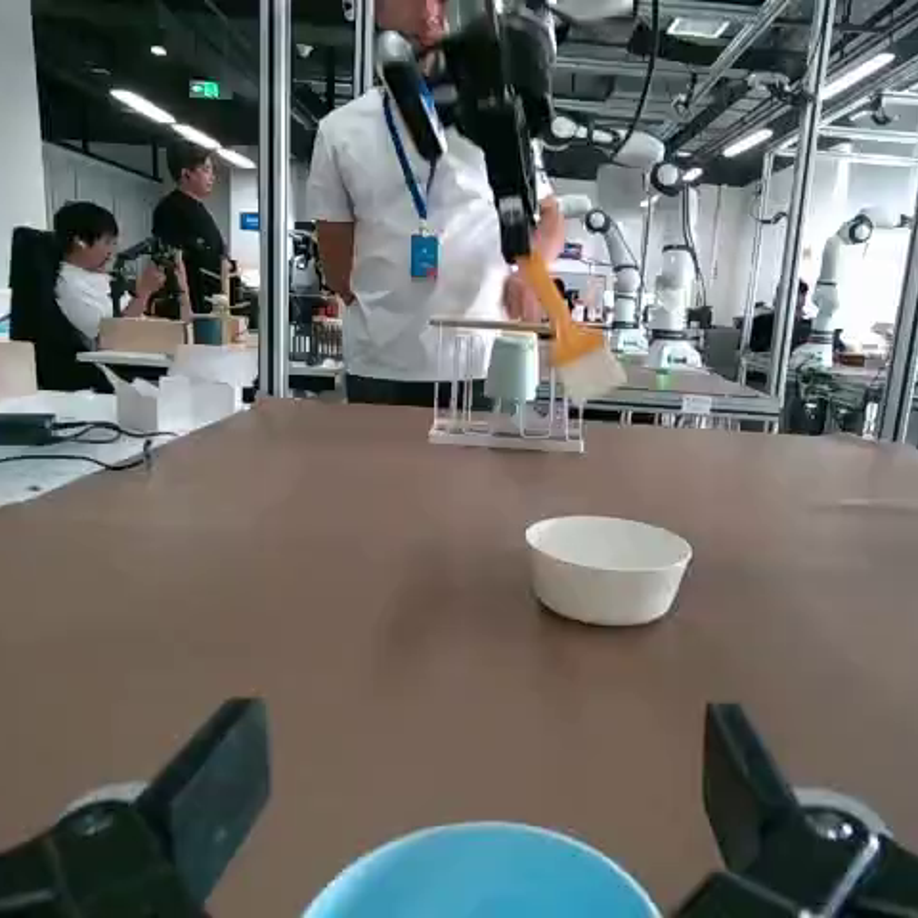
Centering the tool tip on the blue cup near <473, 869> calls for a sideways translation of 0.5cm left.
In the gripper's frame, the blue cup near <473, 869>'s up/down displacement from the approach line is 4.4cm down.
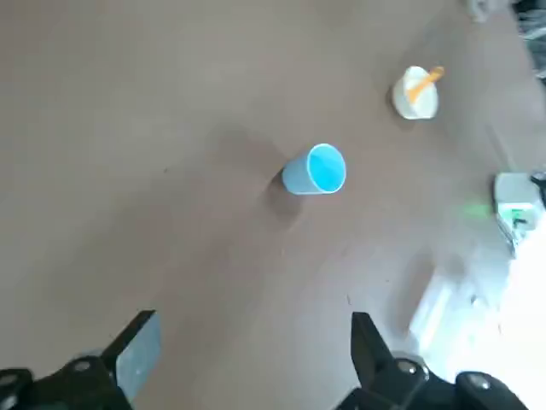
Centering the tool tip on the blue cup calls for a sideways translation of 9.0cm right.
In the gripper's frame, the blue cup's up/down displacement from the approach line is 6.4cm up.
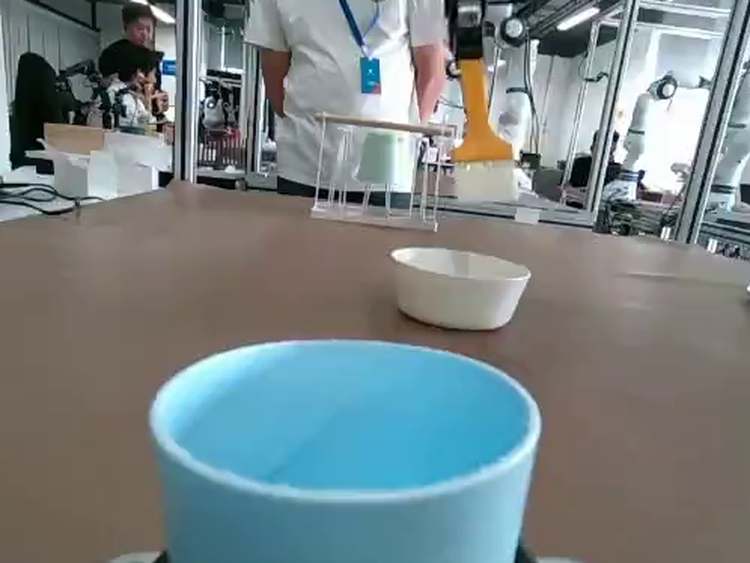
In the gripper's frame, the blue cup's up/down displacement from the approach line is 1.6cm up.
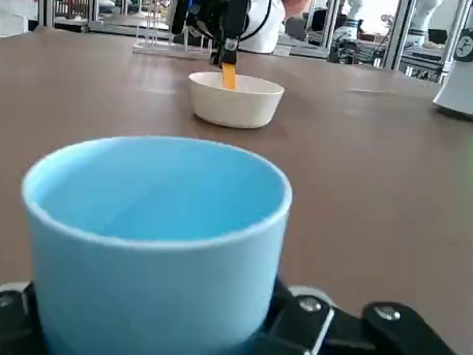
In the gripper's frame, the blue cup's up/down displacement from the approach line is 1.6cm up.
